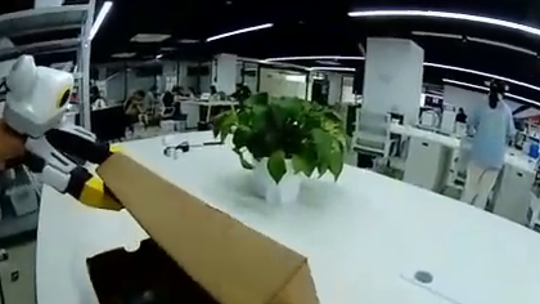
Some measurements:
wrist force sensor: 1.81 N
Question: What is the real-world size of the plant at pixel [283, 141] at its longest in cm?
Answer: Roughly 36.9 cm

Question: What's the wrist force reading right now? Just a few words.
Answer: 1.81 N

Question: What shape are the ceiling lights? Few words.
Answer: long, thin strips

Question: Planning a pinch grasp: is the plant at pixel [283, 141] narrower than the 41 cm finger gap?
Answer: Yes

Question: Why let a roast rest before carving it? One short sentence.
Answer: Resting lets the meat hold on to more of its juices when it's cut.

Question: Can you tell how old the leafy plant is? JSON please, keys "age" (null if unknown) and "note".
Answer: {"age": null, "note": "can't tell its age from a photo"}

Question: How much is the distance from the box at pixel [154, 302] to the plant at pixel [283, 141] in cm?
Answer: Roughly 46.9 cm

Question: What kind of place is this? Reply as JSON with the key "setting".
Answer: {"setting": "open-plan office"}

